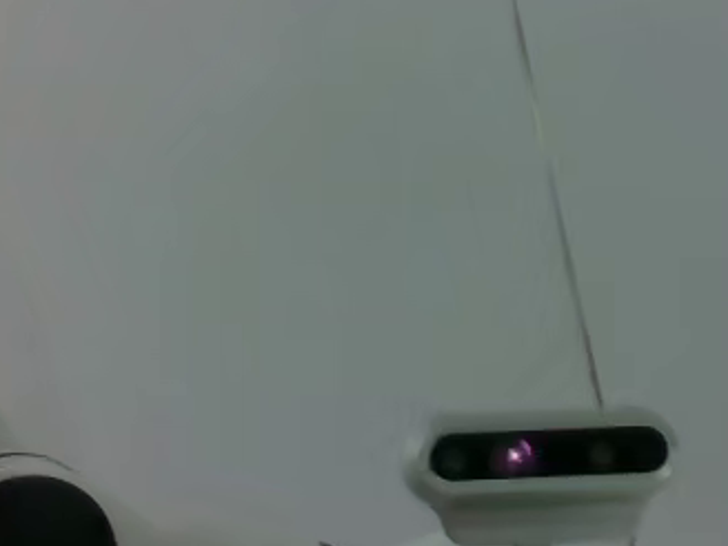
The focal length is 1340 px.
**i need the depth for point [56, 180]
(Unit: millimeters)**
About 787 mm.

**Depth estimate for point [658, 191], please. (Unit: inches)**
About 30.9 in.

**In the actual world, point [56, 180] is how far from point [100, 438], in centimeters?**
About 15.0 cm.

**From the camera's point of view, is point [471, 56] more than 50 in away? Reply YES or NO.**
NO.

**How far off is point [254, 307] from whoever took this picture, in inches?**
About 30.8 in.

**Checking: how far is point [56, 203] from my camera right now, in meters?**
About 0.786 m.

